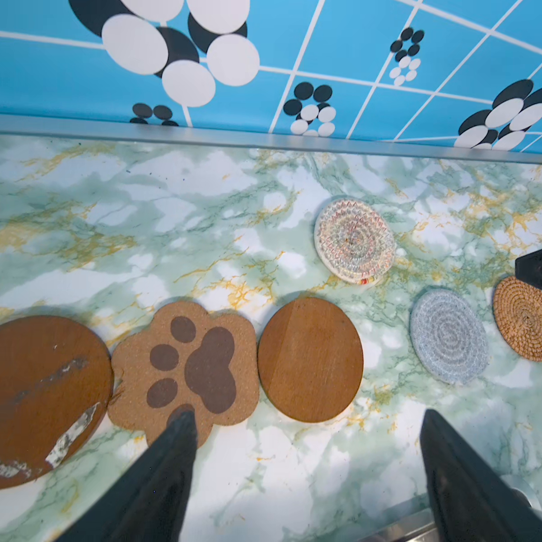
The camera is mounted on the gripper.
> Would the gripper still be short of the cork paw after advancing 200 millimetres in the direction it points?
no
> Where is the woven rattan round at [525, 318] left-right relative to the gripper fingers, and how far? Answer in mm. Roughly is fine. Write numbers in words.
right three hundred one millimetres
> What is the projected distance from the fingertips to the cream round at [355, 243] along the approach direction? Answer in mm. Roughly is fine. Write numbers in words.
two hundred seventy-four millimetres
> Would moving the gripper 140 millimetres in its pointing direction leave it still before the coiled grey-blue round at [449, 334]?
yes
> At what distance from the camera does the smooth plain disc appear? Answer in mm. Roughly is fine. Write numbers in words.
three hundred one millimetres
